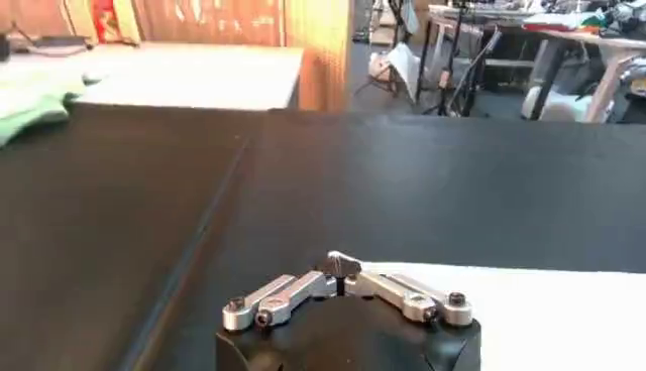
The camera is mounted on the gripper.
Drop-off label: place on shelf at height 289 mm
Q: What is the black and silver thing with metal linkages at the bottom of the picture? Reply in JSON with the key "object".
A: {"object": "robot gripper"}
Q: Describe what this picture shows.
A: A gripper is held over a dark tabletop with a white sheet-like surface on it, with a pale table on the left and a cluttered work area in the background.
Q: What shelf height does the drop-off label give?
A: 289 mm
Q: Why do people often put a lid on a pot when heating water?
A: A lid keeps heat in, so the water boils faster.
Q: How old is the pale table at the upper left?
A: I can't tell the table's age from a photo.
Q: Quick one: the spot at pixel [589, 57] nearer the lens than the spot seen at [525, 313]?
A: no
